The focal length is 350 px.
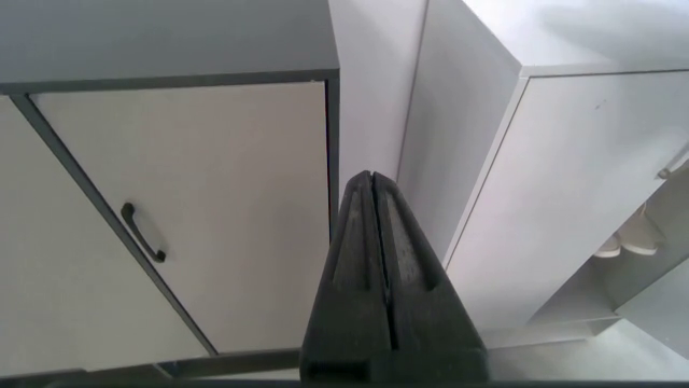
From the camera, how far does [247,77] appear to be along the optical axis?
1.021 ft

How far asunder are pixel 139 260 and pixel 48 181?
0.537 feet

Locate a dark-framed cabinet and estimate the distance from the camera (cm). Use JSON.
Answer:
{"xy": [215, 216], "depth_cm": 44.6}

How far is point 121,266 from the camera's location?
1.712 feet

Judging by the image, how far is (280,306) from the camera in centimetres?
65.4

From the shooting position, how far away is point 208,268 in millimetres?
541

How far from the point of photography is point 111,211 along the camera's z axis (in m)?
0.43

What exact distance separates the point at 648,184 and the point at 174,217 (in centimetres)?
63.7

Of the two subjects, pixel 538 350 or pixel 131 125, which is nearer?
pixel 131 125

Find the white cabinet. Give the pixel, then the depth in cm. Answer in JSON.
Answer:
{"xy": [560, 184], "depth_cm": 46.1}

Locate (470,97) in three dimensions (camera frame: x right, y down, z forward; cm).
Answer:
(16.8, -13.3, 45.9)

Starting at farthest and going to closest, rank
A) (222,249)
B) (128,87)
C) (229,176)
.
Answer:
(222,249) → (229,176) → (128,87)

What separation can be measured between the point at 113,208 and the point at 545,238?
618 millimetres

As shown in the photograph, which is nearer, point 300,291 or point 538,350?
point 300,291

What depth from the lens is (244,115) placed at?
13.28 inches

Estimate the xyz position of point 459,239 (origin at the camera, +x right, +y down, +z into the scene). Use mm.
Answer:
(185, 61, 557)

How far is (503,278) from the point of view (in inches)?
26.33

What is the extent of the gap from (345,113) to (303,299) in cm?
37.5

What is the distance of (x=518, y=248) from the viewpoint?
583 mm
